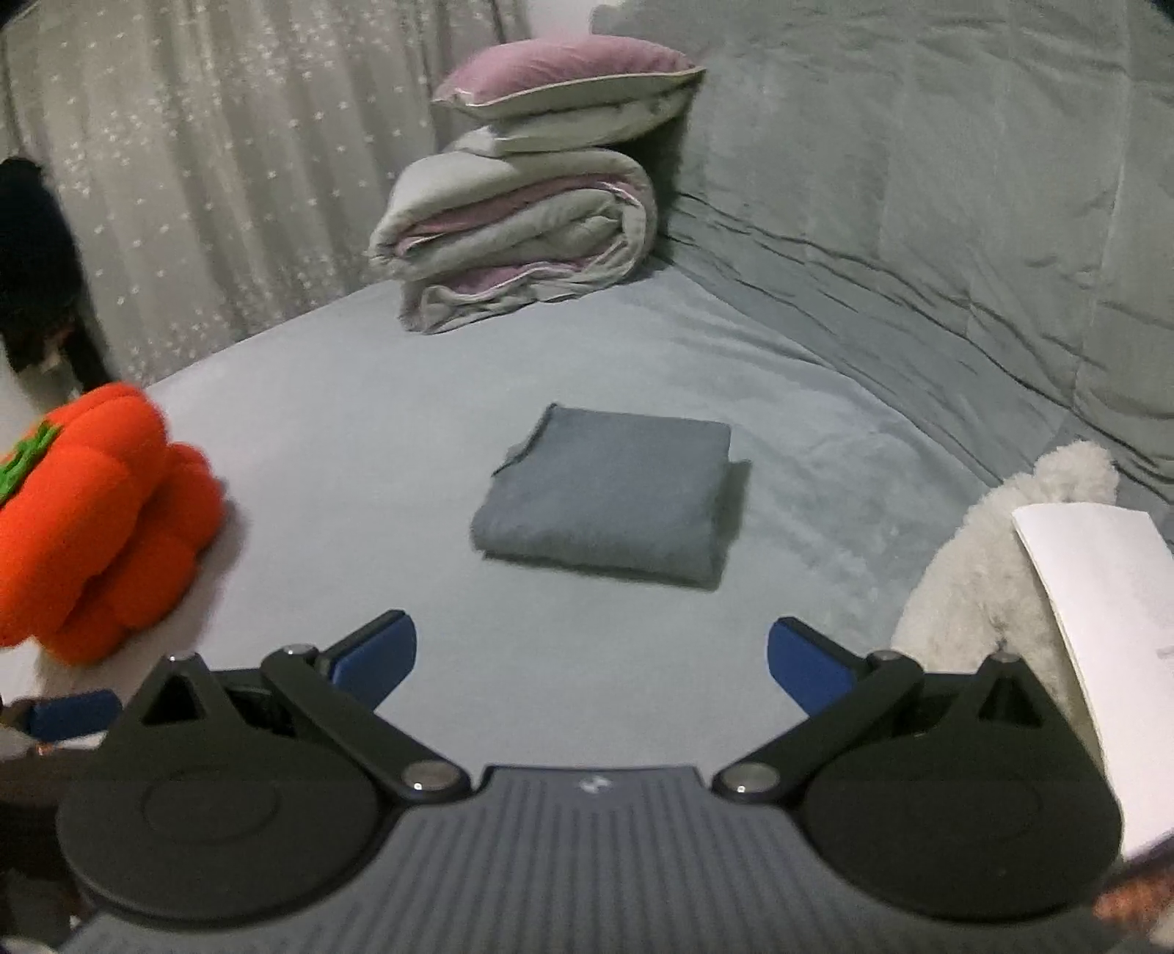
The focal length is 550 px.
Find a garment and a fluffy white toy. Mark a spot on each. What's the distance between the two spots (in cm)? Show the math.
Garment: pixel (610, 500), depth ≈ 41.0 cm
Fluffy white toy: pixel (984, 580), depth ≈ 27.2 cm
Gap in the image plane ≈ 23.4 cm
Depth gap = 41.0 - 27.2 = 13.8 cm
Total distance = √(gap in the image plane² + depth gap²) = √(23.4² + 13.8²) = 27.2 cm
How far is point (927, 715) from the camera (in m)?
0.070
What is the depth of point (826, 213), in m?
0.559
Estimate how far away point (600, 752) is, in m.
0.301
